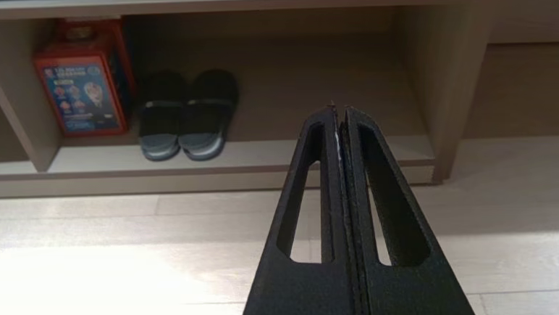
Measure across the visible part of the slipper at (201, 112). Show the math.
Real size: about 10.2 cm
Edges: (185, 108), (230, 121)
Size in pixels = sqrt((230 - 185)^2 + (121 - 108)^2) = 47 px
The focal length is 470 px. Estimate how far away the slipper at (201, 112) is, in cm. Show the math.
Depth = focal length * real size / size in pixels = 470 * 10.2 / 47 = 102.0 cm
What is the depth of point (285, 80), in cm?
113.7
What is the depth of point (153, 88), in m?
1.07
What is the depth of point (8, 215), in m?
0.95
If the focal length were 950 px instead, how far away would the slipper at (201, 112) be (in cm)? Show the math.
Depth = focal length * real size / size in pixels = 950 * 10.2 / 47 = 206.2 cm
